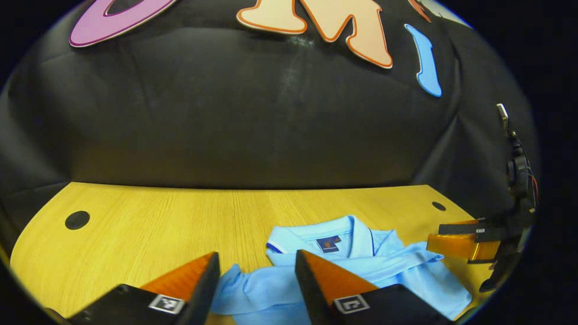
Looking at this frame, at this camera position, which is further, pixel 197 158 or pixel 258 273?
pixel 197 158

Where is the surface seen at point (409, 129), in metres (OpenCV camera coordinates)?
(0.314, -0.101, 0.409)

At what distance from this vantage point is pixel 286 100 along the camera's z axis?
0.976 ft

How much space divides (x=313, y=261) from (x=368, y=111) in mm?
339

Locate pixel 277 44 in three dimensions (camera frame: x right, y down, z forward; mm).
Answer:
(-9, -215, 247)

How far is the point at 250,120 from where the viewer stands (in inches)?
11.59

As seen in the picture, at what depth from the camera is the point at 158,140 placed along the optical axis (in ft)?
0.838

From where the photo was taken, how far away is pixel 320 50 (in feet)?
0.893

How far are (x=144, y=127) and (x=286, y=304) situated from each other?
340 millimetres

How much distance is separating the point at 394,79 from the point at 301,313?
489 millimetres

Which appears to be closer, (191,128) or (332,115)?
(191,128)

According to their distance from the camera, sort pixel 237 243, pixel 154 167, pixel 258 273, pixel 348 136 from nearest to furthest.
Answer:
pixel 258 273 → pixel 237 243 → pixel 154 167 → pixel 348 136

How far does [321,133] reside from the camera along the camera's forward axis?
1.131 feet

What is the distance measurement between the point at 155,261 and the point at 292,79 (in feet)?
1.164

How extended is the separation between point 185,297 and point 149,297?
20 mm

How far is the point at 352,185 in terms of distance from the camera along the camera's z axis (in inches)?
17.08

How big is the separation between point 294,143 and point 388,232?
0.250m

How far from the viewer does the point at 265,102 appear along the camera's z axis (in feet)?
0.946

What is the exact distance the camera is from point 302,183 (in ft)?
1.266

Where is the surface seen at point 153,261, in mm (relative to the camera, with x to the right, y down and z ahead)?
(-156, 131, 149)

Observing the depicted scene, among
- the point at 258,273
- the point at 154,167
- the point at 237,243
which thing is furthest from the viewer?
the point at 154,167

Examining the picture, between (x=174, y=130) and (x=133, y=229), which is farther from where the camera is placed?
(x=174, y=130)

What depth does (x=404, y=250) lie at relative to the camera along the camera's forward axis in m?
0.230
